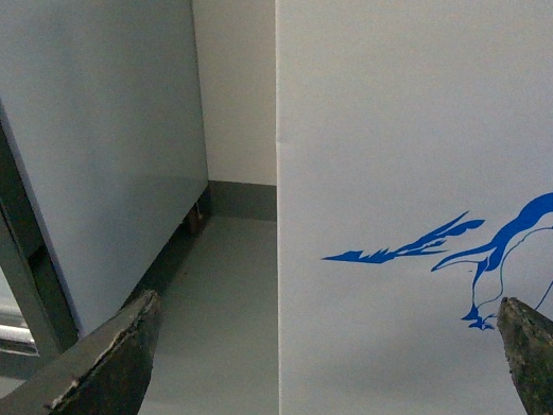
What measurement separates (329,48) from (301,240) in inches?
5.59

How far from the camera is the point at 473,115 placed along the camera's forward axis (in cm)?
24.8

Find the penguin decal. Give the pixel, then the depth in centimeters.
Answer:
(531, 258), 29.4 centimeters

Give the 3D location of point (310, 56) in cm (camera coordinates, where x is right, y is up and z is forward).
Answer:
(2.0, 8.7, 24.5)

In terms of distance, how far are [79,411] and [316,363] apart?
1.123 feet

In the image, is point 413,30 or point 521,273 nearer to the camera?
point 413,30

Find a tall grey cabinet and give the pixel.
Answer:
(90, 140)

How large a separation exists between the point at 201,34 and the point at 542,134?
32.96 inches

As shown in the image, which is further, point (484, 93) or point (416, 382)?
point (416, 382)

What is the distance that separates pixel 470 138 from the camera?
0.26m

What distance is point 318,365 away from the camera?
1.263 ft

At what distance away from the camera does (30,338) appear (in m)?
0.64

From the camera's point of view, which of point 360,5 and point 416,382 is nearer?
point 360,5

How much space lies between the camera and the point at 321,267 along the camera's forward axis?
33.4 cm

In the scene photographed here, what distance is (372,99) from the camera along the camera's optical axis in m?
0.25

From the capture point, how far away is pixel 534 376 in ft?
0.27

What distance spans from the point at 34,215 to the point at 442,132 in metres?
0.48

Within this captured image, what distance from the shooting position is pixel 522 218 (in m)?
0.28

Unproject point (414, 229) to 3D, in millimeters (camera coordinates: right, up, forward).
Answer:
(99, -16, 300)
